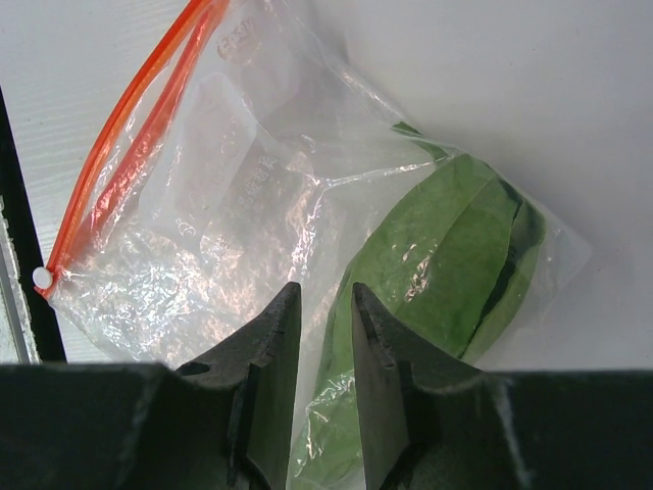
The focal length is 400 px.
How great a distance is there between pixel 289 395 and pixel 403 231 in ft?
0.378

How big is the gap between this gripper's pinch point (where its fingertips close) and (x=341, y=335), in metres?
0.067

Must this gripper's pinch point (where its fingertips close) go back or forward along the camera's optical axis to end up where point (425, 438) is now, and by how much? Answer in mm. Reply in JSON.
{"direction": "back", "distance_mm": 98}

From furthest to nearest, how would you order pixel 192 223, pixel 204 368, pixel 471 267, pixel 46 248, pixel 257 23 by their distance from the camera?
pixel 46 248, pixel 192 223, pixel 257 23, pixel 471 267, pixel 204 368

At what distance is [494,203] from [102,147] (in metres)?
0.225

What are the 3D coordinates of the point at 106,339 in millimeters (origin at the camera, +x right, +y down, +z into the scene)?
(-164, 69, 290)

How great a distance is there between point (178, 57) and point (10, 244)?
192 millimetres

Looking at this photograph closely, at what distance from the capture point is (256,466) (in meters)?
0.066

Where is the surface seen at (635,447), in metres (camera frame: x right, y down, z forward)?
(0.023, 0.016, 0.030)

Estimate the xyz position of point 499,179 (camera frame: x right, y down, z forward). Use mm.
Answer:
(80, -31, 186)

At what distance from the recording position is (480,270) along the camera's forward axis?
0.586 feet

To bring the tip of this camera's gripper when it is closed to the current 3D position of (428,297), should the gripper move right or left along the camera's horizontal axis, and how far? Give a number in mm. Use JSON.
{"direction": "right", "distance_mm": 47}

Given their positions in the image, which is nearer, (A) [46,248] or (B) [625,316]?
(B) [625,316]

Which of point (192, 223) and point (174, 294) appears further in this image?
point (174, 294)

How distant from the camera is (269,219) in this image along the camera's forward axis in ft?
0.834

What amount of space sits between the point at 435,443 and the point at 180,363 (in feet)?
0.869

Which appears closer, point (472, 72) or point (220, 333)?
point (472, 72)

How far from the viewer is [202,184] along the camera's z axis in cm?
22.3

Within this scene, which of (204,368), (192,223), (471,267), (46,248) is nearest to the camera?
(204,368)

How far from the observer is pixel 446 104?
0.227 metres

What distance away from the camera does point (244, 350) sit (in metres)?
0.084

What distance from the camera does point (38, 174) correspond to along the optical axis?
0.939 feet

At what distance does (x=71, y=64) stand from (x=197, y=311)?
7.49 inches

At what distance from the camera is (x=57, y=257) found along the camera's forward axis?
0.920 feet

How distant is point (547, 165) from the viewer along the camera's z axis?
0.724 ft

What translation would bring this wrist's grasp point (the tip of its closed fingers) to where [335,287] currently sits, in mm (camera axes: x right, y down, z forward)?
(5, 9, 96)

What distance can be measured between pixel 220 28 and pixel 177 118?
0.174ft
